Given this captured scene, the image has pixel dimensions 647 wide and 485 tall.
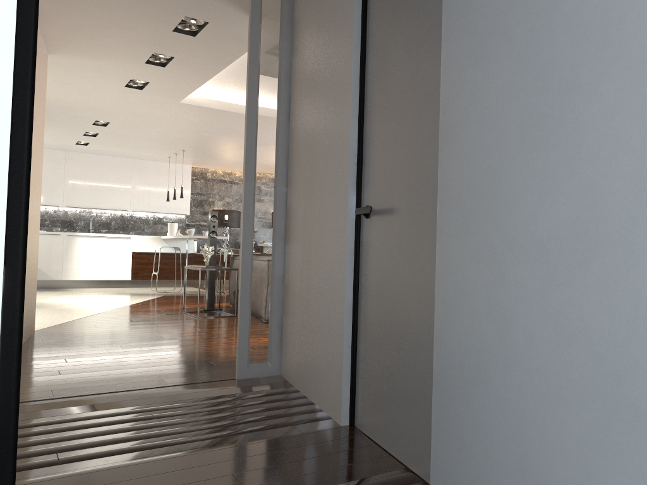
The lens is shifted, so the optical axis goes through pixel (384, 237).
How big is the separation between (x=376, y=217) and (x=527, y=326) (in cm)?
133

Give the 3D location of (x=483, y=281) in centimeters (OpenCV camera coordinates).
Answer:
(22, 10, 125)

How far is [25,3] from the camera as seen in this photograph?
906 mm

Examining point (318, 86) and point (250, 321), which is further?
point (250, 321)

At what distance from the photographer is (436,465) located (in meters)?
1.40

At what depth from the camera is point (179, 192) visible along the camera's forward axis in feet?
37.3

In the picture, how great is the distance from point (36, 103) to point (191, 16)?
5.02ft

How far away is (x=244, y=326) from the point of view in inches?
133

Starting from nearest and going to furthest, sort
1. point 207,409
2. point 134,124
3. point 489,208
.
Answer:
point 489,208
point 207,409
point 134,124

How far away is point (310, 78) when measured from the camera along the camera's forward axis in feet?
10.4

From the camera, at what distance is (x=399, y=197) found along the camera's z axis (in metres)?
2.18

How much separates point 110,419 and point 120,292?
7702 mm

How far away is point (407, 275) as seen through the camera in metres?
2.09

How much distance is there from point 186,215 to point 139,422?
956 cm

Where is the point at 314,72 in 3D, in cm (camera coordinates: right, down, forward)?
(-39, -92, 310)

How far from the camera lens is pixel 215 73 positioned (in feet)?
17.9

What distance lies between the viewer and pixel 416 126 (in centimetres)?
208

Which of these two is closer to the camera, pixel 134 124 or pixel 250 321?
pixel 250 321

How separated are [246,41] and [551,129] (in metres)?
4.07

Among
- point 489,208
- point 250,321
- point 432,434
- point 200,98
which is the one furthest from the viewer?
point 200,98

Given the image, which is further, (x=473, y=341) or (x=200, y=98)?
(x=200, y=98)

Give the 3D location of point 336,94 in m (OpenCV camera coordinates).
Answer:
(-0.24, -0.70, 2.74)

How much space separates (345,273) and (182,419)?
1003mm
